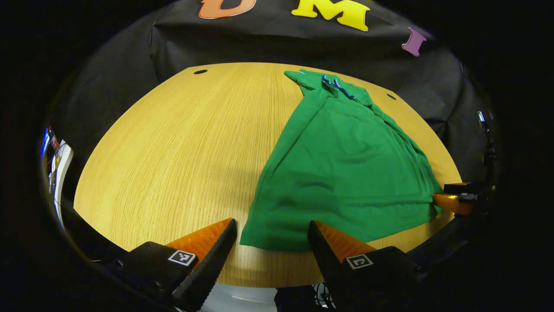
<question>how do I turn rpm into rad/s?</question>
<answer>Multiply rpm by 2π/60, which is about 0.105.</answer>
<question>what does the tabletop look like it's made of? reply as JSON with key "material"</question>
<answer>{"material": "wood or wood-effect laminate"}</answer>
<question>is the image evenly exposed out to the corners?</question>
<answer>No, the corners go black around the rounded wide-angle view, while the middle is well lit.</answer>
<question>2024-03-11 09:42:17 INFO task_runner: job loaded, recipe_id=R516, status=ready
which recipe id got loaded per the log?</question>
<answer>R516</answer>
<question>Need to know the nearer one: the plain green shirt seen at 342,173 or the point at 211,112.</question>
<answer>the plain green shirt seen at 342,173</answer>
<question>Can you measure the point at 182,137 to the pale wooden bench seen at 173,151? [cm]</question>
<answer>3.3 centimetres</answer>
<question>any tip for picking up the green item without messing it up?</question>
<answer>pinch an edge, lift slowly</answer>
<question>Depth to the pale wooden bench seen at 173,151, please. [cm]</question>
<answer>17.3 centimetres</answer>
<question>Could you check if the point at 209,116 is closer to the camera than 10 centimetres? (yes/no)</question>
<answer>no</answer>
